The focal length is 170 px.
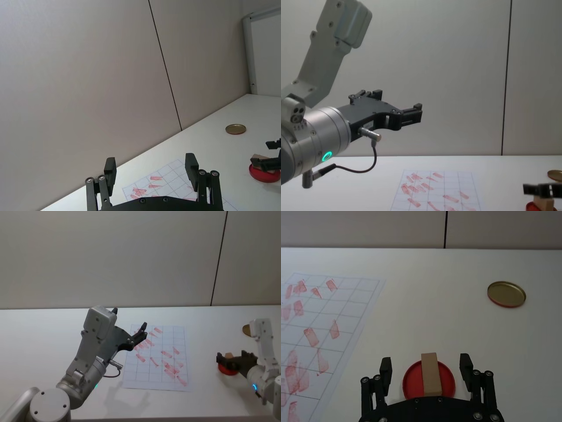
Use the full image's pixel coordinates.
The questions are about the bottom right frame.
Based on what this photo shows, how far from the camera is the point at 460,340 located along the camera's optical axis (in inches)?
10.29

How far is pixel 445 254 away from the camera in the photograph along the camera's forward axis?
40.0 centimetres

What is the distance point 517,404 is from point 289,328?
0.35 m

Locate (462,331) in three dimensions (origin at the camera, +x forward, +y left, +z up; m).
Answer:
(0.272, -0.066, -0.024)

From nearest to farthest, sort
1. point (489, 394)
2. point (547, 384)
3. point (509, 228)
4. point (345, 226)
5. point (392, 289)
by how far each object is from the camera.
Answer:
point (489, 394) < point (547, 384) < point (392, 289) < point (509, 228) < point (345, 226)

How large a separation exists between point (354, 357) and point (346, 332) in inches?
1.89

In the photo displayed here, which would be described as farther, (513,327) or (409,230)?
(409,230)

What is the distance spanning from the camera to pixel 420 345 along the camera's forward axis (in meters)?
0.26

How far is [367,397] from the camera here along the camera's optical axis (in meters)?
0.14

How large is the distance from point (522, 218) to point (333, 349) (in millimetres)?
440

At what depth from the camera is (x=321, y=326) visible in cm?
28.1

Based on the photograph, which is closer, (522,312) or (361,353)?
(361,353)

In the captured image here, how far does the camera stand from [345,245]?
43.6 cm

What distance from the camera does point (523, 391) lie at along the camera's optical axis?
21.2cm

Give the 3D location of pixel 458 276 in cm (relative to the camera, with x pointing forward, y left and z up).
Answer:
(35.3, -7.7, 8.2)

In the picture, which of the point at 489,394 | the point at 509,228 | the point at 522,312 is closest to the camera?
the point at 489,394

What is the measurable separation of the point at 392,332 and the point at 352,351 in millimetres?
64

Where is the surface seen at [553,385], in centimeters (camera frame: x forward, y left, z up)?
(21.7, -16.8, -8.7)

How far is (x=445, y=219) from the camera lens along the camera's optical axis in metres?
0.37

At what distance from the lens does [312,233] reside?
1.375ft

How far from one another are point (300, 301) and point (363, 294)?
0.382 ft

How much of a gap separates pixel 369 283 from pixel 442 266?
0.16 meters

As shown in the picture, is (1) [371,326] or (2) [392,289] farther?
(2) [392,289]
